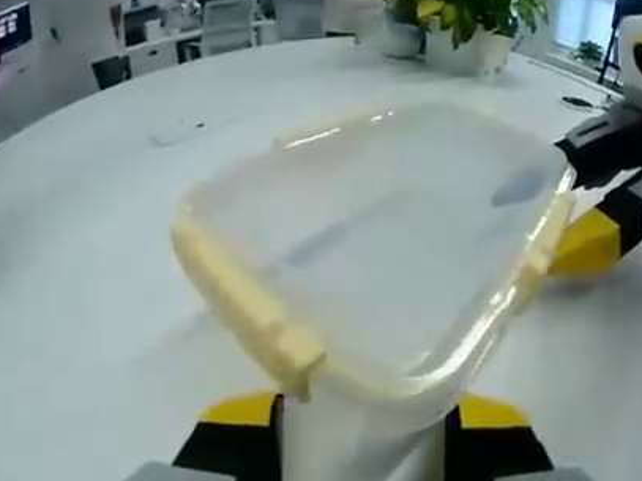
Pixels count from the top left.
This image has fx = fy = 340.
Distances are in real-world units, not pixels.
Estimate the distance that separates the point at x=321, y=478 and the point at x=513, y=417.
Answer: I get 7.1 centimeters.
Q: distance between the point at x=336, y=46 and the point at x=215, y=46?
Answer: It's about 200.8 centimeters.
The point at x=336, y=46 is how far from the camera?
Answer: Looks like 87.8 centimeters.
